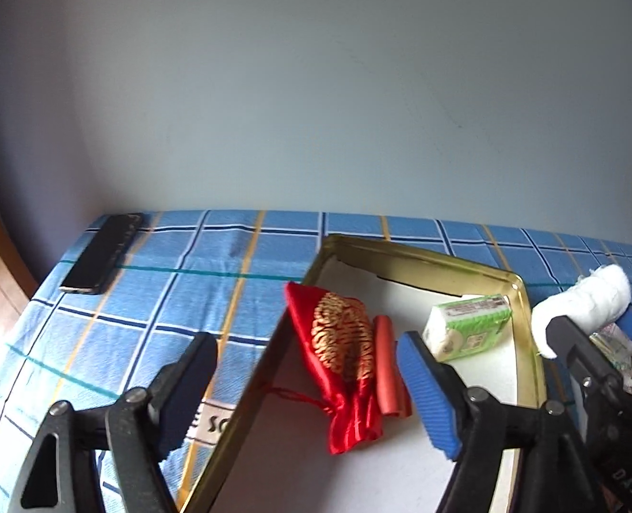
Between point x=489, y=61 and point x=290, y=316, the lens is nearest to point x=290, y=316.
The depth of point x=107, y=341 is 219mm.
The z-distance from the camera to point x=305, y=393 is 191mm.
